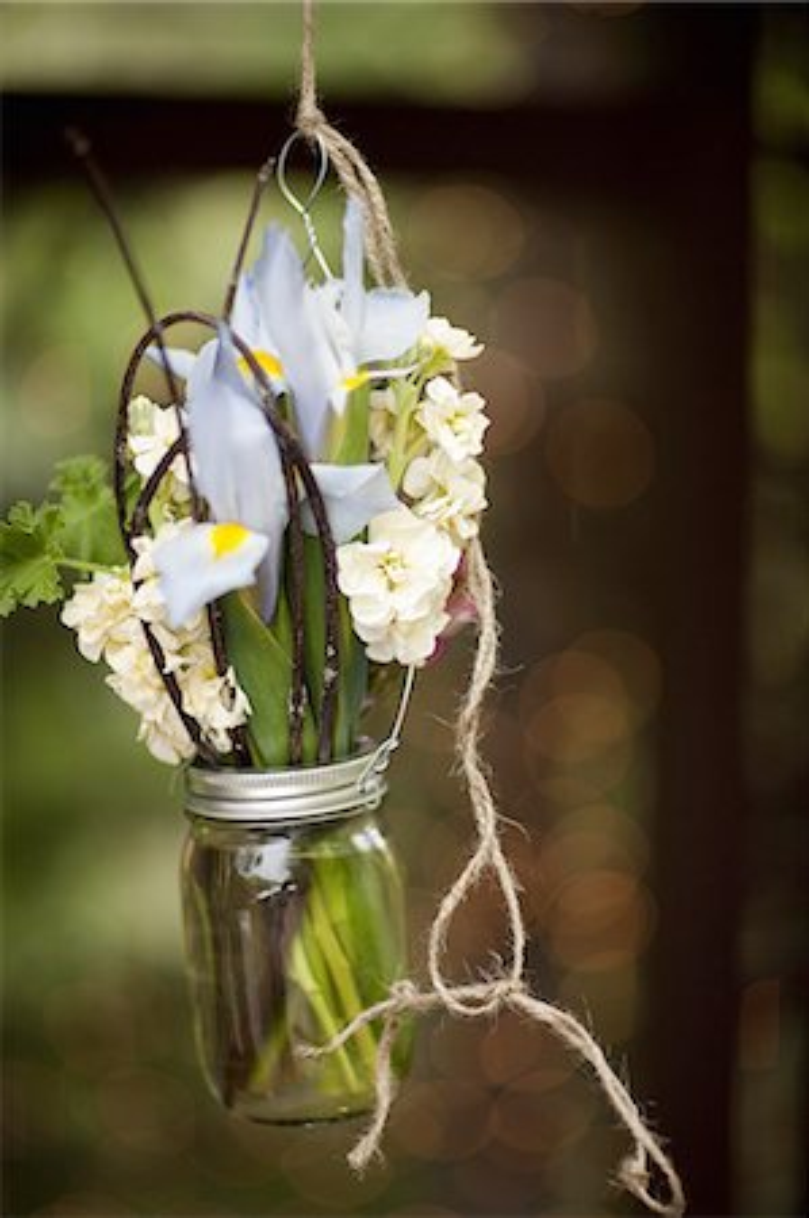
How far off is the iris petal seen at [236, 456] from whoever took this picture (m)? Digits only. Answer: 0.747
What distance separates the glass jar seen at [290, 935] from the camera (m)? Digits only. Answer: 0.801
Find the distance between the metal jar lid and the camera. Report lengths in m. Digits only. Answer: 0.782
Can you tell how far the cluster of white blossoms seen at [431, 507] is from the camera (m)? Digits only. Answer: 0.779
